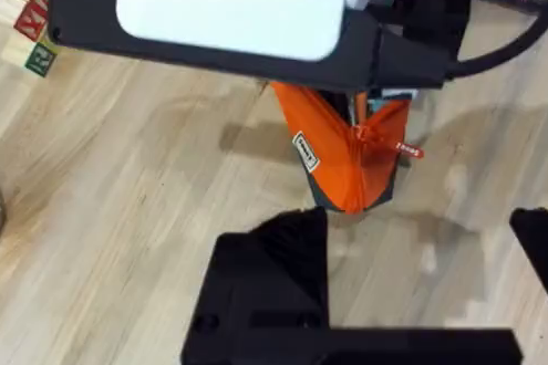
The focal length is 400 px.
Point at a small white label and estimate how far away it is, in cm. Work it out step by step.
Pixel: (311, 162)
Opposite edges: (296, 135), (314, 167)
Span in pixels = sqrt((314 - 296)^2 + (167 - 135)^2) = 37 px
Real span ≈ 3.6 cm
Distance = focal length * real span / span in pixels = 400 * 3.6 / 37 = 38.9 cm
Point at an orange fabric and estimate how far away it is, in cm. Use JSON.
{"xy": [355, 150], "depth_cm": 32.4}
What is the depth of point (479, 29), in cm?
43.9
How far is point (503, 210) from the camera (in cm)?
40.4
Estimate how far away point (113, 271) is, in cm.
40.3
